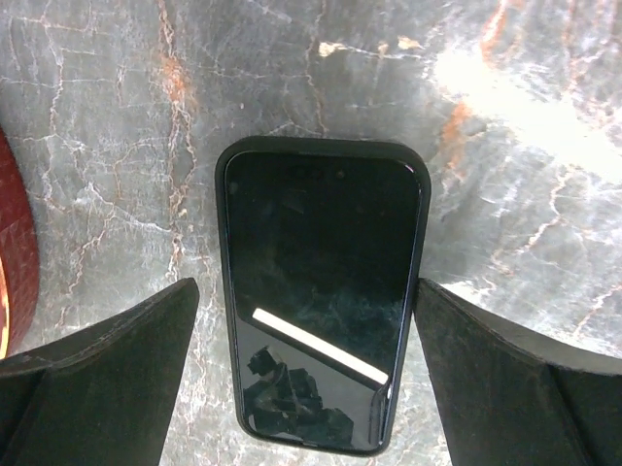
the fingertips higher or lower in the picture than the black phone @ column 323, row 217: Lower.
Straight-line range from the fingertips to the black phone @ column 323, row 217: 0.03m.
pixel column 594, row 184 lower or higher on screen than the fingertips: Higher.
